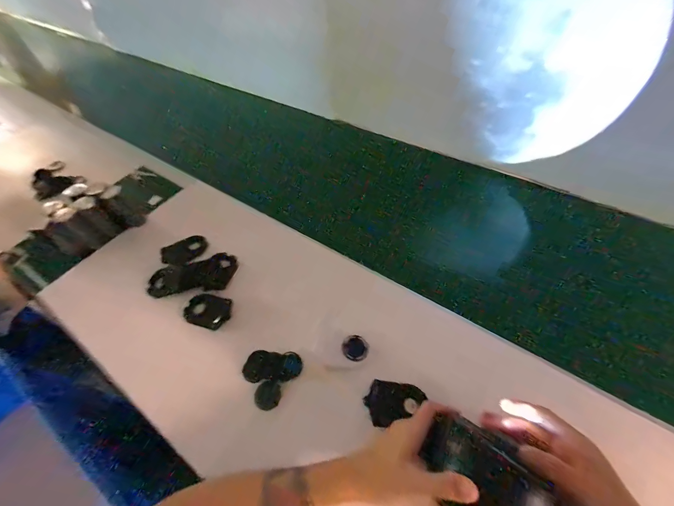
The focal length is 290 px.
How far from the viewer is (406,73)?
661 mm

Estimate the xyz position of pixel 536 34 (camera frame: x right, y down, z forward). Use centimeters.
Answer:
(35.5, -39.0, 52.6)

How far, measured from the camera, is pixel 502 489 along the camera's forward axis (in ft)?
0.96

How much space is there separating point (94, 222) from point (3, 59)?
202.2 centimetres

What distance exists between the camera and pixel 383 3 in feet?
1.98

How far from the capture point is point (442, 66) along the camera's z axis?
2.089ft

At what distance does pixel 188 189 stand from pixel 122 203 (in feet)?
0.44

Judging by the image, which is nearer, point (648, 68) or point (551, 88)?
point (648, 68)

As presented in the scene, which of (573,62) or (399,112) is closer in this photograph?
(573,62)

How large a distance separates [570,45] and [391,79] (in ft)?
1.07

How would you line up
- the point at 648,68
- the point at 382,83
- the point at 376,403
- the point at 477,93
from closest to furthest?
the point at 376,403 → the point at 648,68 → the point at 477,93 → the point at 382,83

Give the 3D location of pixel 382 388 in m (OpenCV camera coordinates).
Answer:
(0.064, 0.189, 0.412)

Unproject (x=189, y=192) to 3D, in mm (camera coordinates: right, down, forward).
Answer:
(-357, -146, 711)

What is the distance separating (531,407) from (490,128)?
55.7cm

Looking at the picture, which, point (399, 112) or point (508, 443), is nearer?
point (508, 443)

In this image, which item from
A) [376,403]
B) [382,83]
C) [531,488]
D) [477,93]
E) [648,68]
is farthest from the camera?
[382,83]

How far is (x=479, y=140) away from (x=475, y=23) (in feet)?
0.72

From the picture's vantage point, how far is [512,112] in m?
0.61

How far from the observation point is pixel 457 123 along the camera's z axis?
0.66 meters

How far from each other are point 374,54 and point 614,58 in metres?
0.43

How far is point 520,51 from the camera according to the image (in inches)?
21.60

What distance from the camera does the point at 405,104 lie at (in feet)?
2.26

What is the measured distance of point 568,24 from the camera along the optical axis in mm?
498
